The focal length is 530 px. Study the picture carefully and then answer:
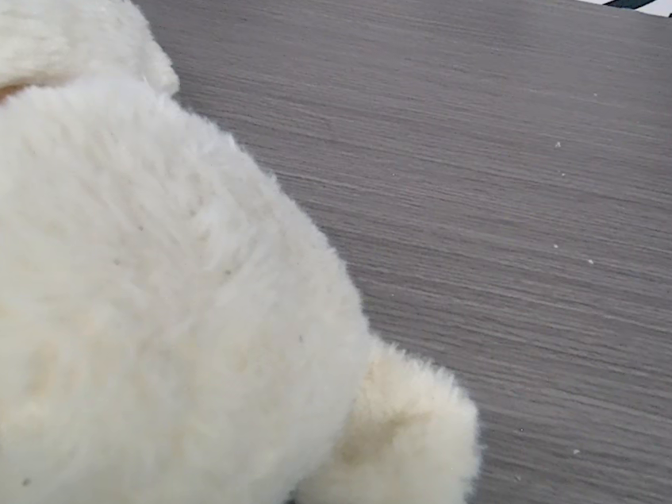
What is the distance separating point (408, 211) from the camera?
24.5 centimetres

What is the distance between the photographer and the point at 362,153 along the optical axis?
268 millimetres

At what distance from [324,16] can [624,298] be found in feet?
0.785

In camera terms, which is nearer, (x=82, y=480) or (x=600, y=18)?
(x=82, y=480)

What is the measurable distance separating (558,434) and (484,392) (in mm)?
27

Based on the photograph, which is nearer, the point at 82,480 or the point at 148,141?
the point at 82,480

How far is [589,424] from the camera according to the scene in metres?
0.187

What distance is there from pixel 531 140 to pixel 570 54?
95 millimetres

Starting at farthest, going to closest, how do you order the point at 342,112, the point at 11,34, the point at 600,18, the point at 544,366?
the point at 600,18 > the point at 342,112 > the point at 544,366 > the point at 11,34

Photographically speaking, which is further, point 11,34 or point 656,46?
point 656,46

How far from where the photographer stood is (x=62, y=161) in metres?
0.098

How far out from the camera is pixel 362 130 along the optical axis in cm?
27.9

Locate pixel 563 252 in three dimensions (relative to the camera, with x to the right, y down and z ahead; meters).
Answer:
(0.099, 0.001, 0.239)

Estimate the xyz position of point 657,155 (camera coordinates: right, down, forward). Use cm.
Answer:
(16.7, -4.6, 29.0)

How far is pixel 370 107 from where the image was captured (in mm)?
293

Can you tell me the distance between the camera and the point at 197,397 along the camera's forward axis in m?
0.087

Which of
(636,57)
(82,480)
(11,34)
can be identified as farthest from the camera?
(636,57)

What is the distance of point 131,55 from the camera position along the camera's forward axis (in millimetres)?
169

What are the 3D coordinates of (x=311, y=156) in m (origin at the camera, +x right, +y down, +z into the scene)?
(-0.013, -0.043, 0.263)

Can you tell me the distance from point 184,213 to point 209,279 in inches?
0.52

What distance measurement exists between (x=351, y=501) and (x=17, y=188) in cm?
11.1

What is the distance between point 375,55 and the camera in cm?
32.7
